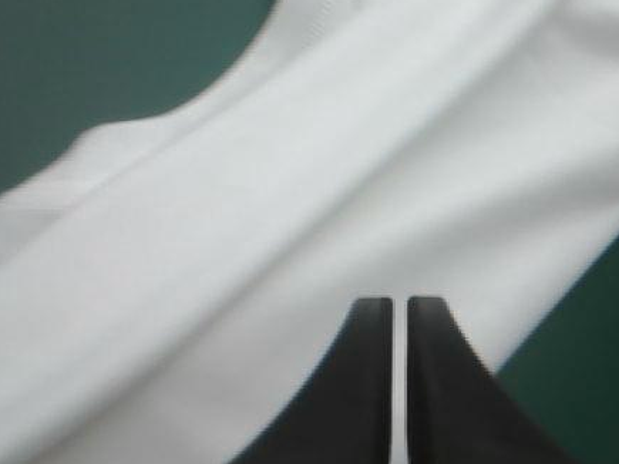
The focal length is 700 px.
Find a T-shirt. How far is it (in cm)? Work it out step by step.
Location: (376, 140)
Opposite edges: (250, 47), (509, 355)
Size in pixels = √((509 − 250)² + (355 − 47)²) = 402 px
Actual size ≈ 15.0 cm
Depth = focal length × actual size / size in pixels = 700 × 15.0 / 402 = 26.1 cm
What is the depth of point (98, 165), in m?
0.23
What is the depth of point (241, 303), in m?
0.24
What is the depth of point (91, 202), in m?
0.23
